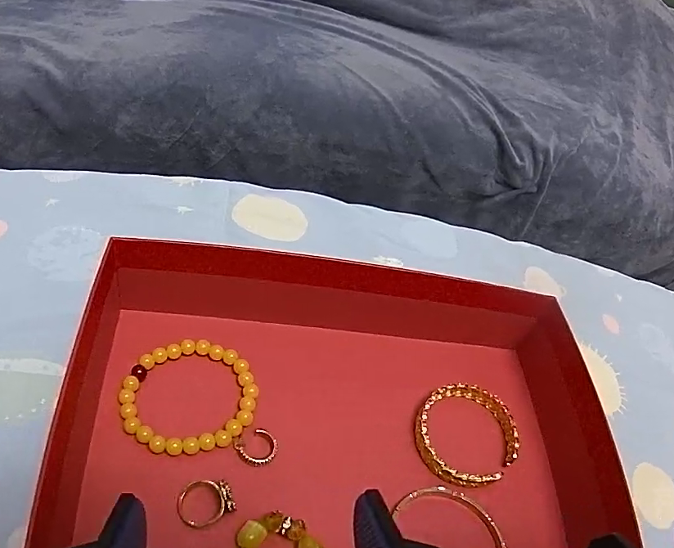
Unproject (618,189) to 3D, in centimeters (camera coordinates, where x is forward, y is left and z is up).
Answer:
(84.4, -53.6, 18.1)

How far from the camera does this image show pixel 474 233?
0.389 meters

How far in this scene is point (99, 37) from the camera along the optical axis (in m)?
0.691

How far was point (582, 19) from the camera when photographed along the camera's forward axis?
1.024m

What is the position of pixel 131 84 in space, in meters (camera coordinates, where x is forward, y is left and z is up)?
(0.660, 0.283, 0.290)

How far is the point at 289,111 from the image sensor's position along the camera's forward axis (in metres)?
0.717

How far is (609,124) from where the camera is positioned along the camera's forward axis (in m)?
0.899

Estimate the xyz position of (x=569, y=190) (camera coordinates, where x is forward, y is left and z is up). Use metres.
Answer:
(0.827, -0.416, 0.161)

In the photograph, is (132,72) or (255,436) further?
(132,72)

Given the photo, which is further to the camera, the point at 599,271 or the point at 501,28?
the point at 501,28

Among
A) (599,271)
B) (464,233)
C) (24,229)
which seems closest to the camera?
(24,229)

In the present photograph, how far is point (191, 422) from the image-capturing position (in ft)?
0.692

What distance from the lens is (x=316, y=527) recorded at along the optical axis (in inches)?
7.54

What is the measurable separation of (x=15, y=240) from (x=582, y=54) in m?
1.187

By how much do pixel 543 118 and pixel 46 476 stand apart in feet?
3.008

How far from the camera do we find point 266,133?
724 mm

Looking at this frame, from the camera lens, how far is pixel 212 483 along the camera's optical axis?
18.9cm

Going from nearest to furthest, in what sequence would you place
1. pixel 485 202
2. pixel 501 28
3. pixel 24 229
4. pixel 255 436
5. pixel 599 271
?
pixel 255 436
pixel 24 229
pixel 599 271
pixel 485 202
pixel 501 28

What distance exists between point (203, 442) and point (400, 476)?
0.303 ft

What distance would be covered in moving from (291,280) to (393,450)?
0.313 ft

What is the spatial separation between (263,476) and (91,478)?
0.246ft

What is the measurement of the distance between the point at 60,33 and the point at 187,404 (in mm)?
775

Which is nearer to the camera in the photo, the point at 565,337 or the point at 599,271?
the point at 565,337
